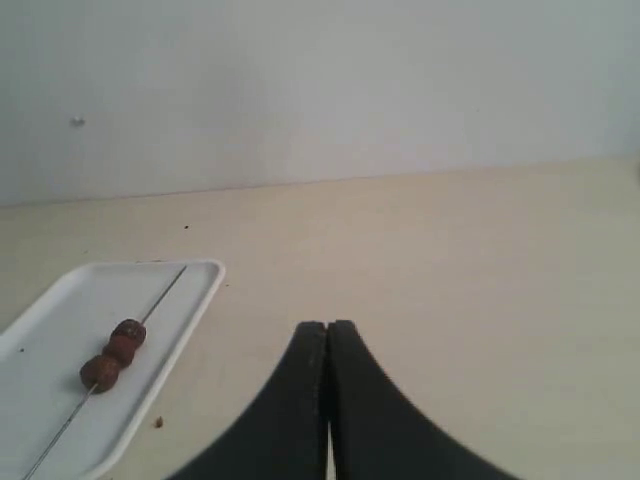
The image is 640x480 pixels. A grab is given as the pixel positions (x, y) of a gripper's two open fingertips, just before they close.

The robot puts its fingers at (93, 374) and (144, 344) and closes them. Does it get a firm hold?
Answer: No

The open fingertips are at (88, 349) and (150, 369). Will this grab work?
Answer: Yes

